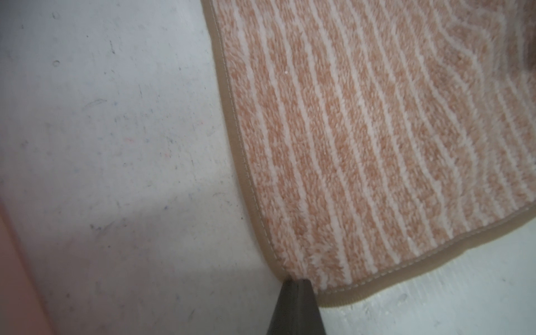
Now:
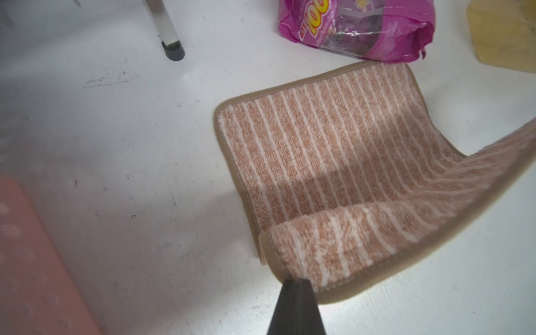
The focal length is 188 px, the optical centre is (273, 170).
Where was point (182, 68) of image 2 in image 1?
out of view
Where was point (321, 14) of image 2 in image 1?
out of view
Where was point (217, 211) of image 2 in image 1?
[174, 72]
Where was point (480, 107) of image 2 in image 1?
out of view
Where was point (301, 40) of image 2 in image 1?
out of view
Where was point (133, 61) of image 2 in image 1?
out of view
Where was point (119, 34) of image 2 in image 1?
out of view
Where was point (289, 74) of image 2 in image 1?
out of view
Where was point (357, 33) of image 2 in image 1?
out of view
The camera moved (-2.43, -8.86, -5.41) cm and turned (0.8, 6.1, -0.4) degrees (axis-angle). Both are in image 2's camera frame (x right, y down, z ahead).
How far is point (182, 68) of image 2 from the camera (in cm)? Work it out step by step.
Same point in image 1: out of view, so can't triangulate
Depth by eye: about 18.1 cm
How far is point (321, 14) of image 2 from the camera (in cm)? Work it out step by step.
Same point in image 1: out of view, so can't triangulate
Depth by eye: about 18.1 cm
